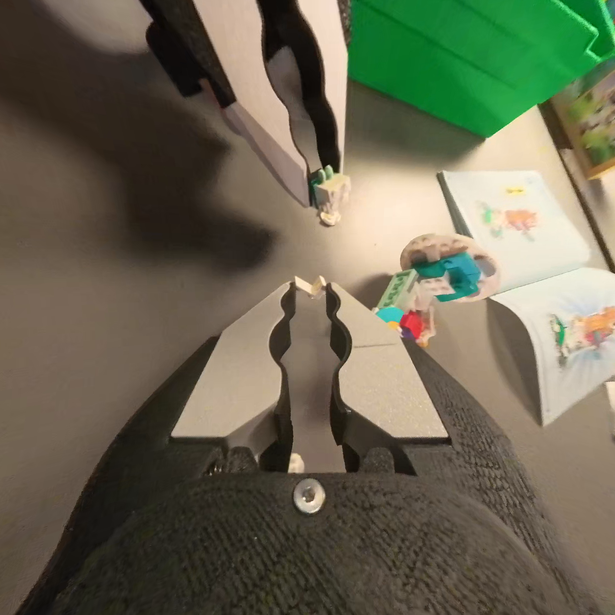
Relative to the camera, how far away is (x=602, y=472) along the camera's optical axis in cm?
23.4

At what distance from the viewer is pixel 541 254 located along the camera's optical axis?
10.50 inches

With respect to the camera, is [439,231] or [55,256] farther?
[439,231]

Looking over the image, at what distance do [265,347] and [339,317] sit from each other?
3.2cm

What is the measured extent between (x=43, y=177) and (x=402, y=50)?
26.6 cm

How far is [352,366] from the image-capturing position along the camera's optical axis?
0.273 ft

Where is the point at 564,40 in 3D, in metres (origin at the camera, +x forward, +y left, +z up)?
(0.203, -0.196, 0.202)

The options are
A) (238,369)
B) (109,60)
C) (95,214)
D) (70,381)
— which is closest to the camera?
(238,369)

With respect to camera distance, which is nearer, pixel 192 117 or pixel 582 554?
pixel 192 117

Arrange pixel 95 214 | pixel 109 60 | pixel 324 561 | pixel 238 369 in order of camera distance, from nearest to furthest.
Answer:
pixel 324 561 → pixel 238 369 → pixel 95 214 → pixel 109 60

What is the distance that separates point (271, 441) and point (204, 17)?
0.491ft

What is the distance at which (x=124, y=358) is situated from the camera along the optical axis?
5.30 inches

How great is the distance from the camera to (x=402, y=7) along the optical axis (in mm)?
190

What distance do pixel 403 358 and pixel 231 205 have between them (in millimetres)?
145

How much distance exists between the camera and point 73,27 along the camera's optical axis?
0.166 meters

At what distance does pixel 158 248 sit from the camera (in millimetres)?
153

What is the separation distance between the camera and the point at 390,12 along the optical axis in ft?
0.633

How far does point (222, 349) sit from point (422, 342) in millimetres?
140

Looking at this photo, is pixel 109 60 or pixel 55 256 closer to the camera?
pixel 55 256

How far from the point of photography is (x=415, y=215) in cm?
23.3

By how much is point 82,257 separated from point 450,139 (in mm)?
334

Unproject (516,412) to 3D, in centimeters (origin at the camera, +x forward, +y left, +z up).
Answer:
(21.7, -17.3, -8.7)

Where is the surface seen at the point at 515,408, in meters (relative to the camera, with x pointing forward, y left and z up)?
(0.217, -0.172, -0.084)
